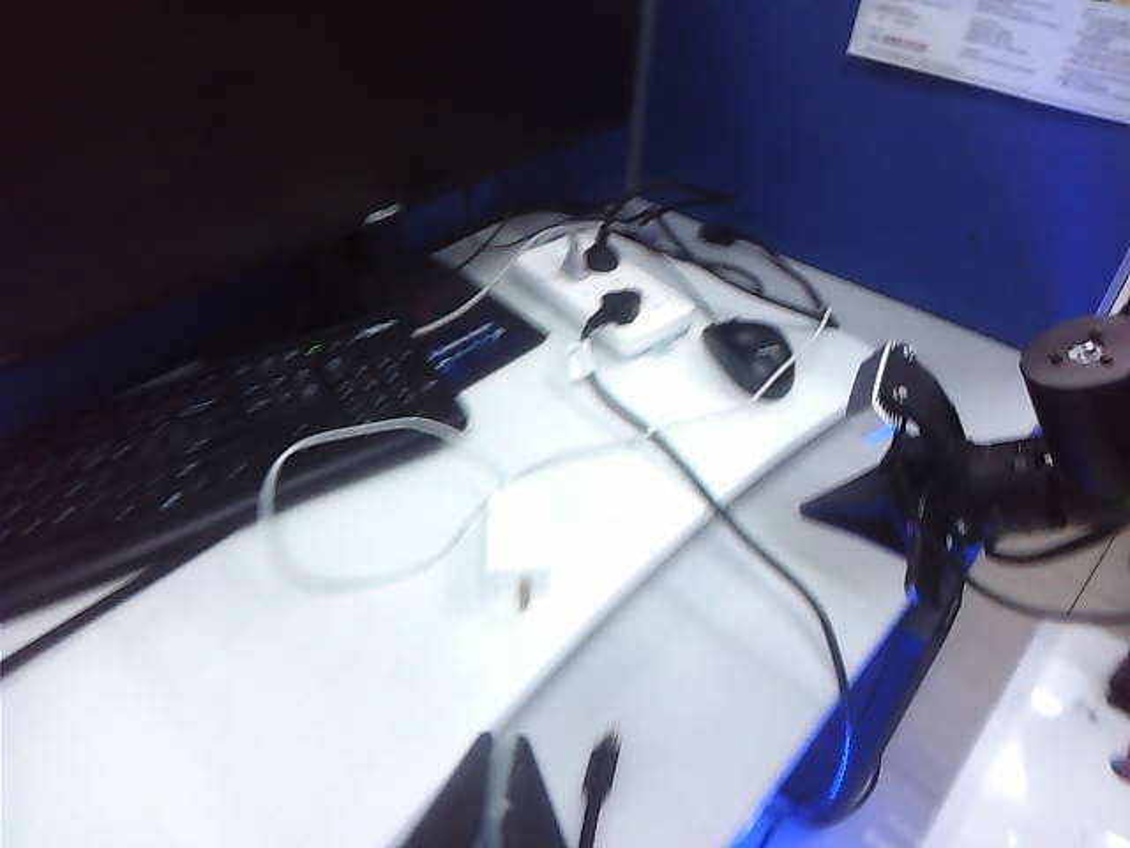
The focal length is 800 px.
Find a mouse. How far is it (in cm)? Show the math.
Location: (753, 355)
Edge pixels: (727, 377), (779, 332)
Apparent size = √((779 - 727)² + (377 - 332)²) = 69 px
Physical size ≈ 6.4 cm
Distance = focal length × physical size / apparent size = 800 × 6.4 / 69 = 74.2 cm
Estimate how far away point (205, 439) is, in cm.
60.0
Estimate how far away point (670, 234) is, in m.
0.97
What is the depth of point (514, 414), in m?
0.68
